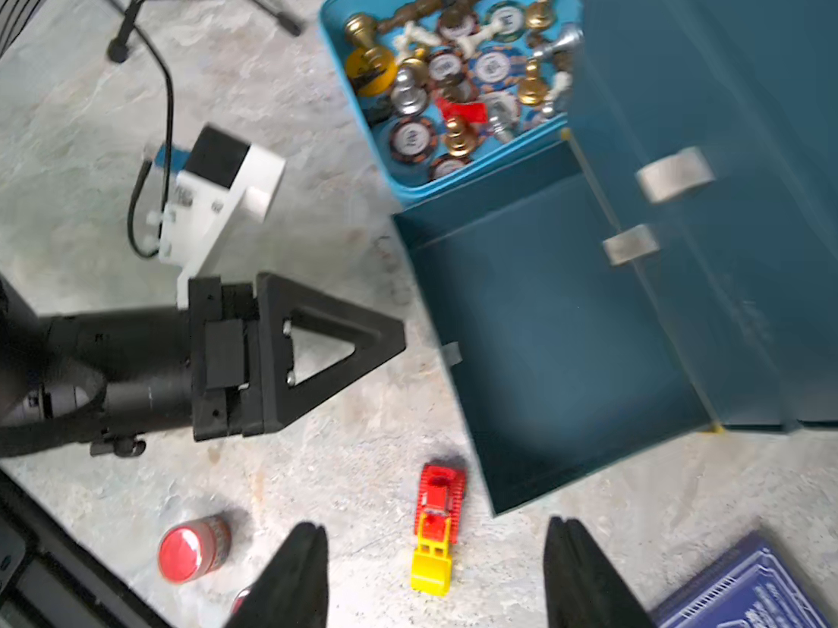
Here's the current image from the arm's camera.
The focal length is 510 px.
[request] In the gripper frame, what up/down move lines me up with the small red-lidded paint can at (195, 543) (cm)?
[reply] down by 21.2 cm
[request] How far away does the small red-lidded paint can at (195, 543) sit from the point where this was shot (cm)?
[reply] 33.1 cm
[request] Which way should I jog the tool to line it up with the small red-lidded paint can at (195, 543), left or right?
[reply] left
